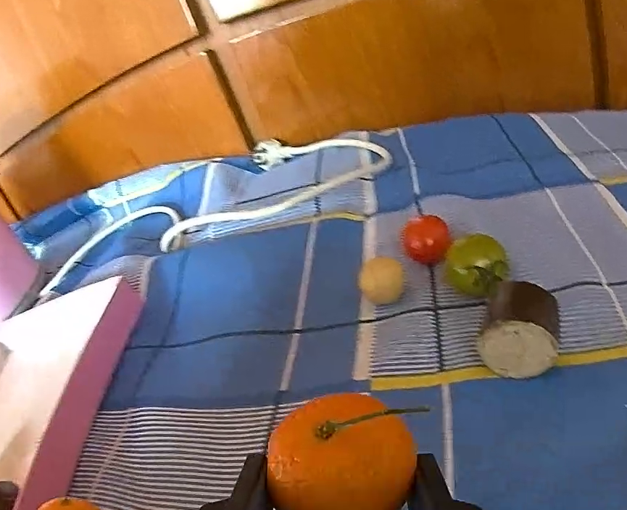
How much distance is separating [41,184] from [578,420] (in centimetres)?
64.2

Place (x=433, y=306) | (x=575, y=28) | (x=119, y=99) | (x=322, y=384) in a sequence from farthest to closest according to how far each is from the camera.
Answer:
(x=119, y=99) → (x=575, y=28) → (x=433, y=306) → (x=322, y=384)

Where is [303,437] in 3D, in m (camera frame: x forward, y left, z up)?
(0.100, 0.003, -0.043)

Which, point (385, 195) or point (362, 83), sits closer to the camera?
point (385, 195)

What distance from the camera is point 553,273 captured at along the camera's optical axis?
218 mm

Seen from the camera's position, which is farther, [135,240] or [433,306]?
[135,240]

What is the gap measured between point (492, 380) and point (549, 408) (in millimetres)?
29

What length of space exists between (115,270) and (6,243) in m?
0.169

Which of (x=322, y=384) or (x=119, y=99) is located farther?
(x=119, y=99)

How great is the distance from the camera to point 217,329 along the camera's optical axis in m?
0.265

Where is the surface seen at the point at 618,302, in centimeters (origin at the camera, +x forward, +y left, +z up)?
(18.5, -15.2, -1.6)

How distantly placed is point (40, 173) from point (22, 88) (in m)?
0.124

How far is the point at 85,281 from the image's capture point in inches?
15.48

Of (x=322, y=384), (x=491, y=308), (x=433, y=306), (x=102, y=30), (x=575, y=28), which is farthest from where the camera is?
(x=102, y=30)

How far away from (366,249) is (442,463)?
160mm

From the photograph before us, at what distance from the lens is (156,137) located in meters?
0.490

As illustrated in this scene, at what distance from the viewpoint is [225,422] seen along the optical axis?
0.203m

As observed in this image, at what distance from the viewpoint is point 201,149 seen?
19.56 inches

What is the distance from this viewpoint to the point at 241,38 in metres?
0.422

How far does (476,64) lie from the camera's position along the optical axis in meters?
0.407

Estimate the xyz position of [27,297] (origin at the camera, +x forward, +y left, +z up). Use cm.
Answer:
(40.9, 30.8, -3.0)

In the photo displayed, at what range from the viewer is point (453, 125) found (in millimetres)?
403

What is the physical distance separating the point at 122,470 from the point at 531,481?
0.191 m
